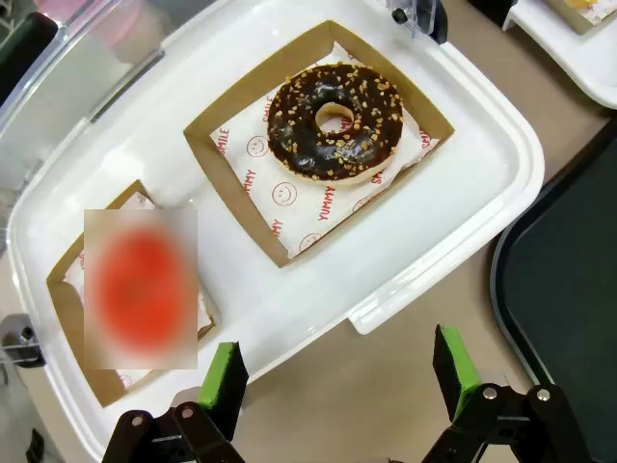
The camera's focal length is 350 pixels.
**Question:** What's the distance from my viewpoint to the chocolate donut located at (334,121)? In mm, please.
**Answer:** 233 mm

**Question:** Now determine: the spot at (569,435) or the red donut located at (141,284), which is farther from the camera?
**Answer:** the red donut located at (141,284)

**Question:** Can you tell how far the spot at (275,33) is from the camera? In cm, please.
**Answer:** 26.7 cm

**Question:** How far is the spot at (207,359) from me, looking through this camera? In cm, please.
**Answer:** 25.0 cm

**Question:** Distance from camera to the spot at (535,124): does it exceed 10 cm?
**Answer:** yep

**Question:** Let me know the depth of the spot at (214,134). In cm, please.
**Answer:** 25.6 cm

